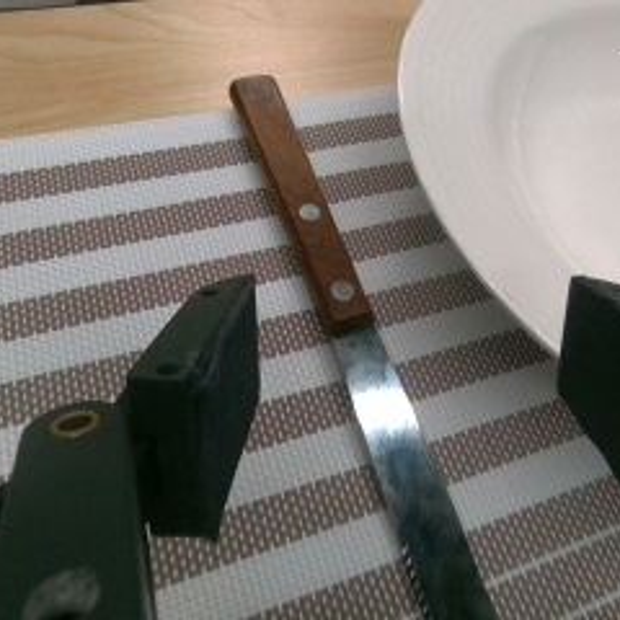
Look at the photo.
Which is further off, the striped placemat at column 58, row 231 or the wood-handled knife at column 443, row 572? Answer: striped placemat
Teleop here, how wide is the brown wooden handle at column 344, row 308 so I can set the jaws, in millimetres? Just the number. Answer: 14
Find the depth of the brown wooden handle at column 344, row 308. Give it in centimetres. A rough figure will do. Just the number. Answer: 15
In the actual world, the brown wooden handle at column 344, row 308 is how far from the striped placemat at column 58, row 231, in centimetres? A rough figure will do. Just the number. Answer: 9
